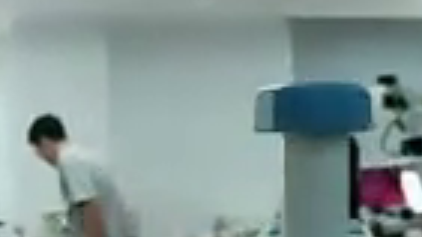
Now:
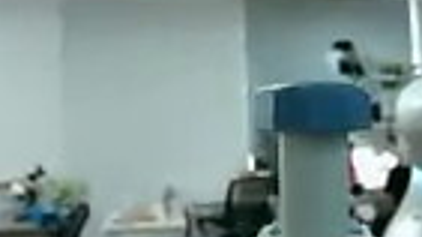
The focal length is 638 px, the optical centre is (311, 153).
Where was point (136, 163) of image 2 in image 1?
[186, 194]
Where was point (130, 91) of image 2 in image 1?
[178, 120]
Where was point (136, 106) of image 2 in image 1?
[184, 135]
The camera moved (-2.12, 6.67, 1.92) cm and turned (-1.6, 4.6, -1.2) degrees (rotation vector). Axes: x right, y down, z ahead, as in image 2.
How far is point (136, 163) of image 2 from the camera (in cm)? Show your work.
Same point in image 1: (186, 194)
Lens distortion: too large to triangulate
Estimated depth ≈ 506.8 cm
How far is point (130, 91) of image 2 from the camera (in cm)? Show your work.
Same point in image 1: (178, 120)
Lens distortion: too large to triangulate
Estimated depth ≈ 508.2 cm
